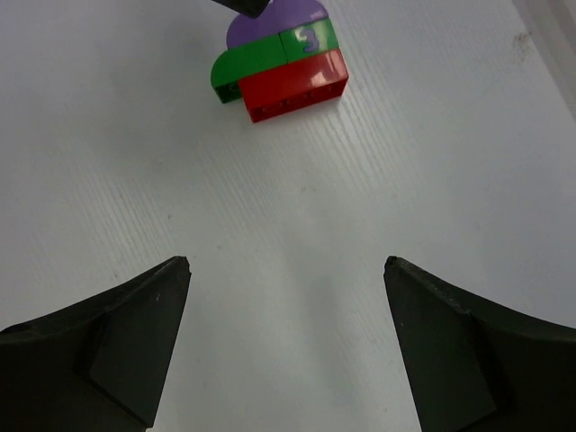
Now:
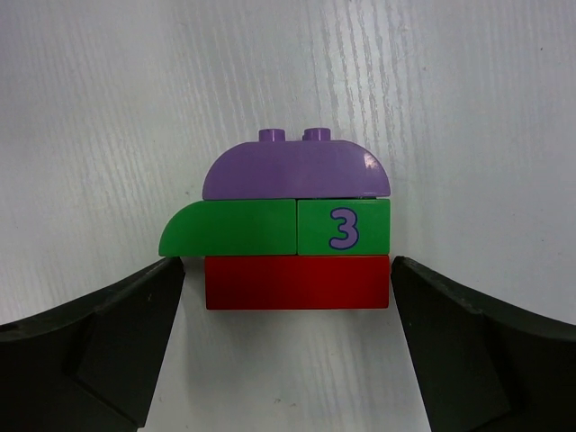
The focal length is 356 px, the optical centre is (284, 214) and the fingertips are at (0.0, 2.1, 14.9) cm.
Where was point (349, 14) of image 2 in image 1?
out of view
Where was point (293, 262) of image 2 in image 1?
[287, 66]
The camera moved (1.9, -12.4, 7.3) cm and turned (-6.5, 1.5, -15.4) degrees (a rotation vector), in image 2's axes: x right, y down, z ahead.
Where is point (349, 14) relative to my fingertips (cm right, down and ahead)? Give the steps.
Same point in image 1: out of view, so can't triangulate
Depth ≈ 14.1 cm
Right of the camera = (x − centre x) × depth ÷ focal length = (349 − 284) × 14.1 ÷ 356 = 2.6 cm
Down from the camera = (y − centre y) × depth ÷ focal length = (14 − 214) × 14.1 ÷ 356 = -7.9 cm
From the fingertips = (right, down, depth) − fingertips = (2.6, -7.9, 14.1) − (0.0, 2.1, 14.9) = (2.6, -10.0, -0.8) cm
Between the fingers? no
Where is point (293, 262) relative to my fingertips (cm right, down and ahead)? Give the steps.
Same point in image 1: (287, 66)
Lens distortion: small
With the camera's turn undone = (287, 66) rotated by (6.5, -1.5, 15.4) degrees = (325, 22)
Shift in y = 22 − 262 = -240 px
Pixels from centre = 22 − 214 = -192 px
Depth = (focal length × move down − pixels from centre × move ahead) ÷ shift = (356 × (-12.4) − (-192) × 7.3) ÷ (-240) = (-4414.4 − (-1401.6)) ÷ (-240) = -3012.8 ÷ (-240) = 12.6 cm
Right of the camera = (x − centre x) × depth ÷ focal length = (293 − 284) × 12.6 ÷ 356 = 0.3 cm
Down from the camera = (y − centre y) × depth ÷ focal length = (262 − 214) × 12.6 ÷ 356 = 1.7 cm
From the fingertips = (right, down, depth) − fingertips = (0.3, 1.7, 12.6) − (0.0, 2.1, 14.9) = (0.3, -0.4, -2.3) cm
Between the fingers? no
